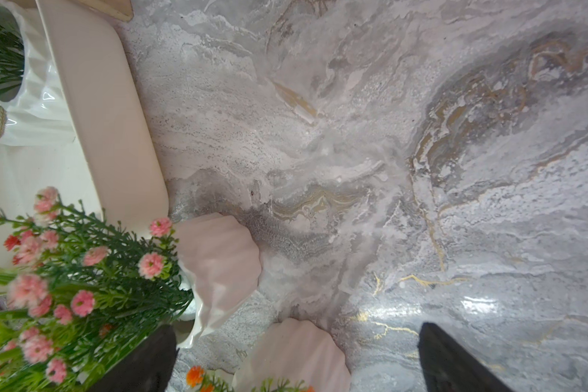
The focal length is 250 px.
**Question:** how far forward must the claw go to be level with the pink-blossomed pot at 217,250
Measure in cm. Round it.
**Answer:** 10cm.

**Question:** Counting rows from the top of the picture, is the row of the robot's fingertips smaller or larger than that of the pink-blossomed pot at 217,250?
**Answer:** Larger.

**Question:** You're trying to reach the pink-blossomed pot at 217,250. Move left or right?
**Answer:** Left.

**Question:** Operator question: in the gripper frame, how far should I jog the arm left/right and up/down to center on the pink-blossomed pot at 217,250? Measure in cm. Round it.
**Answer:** Left by 6cm and down by 4cm.

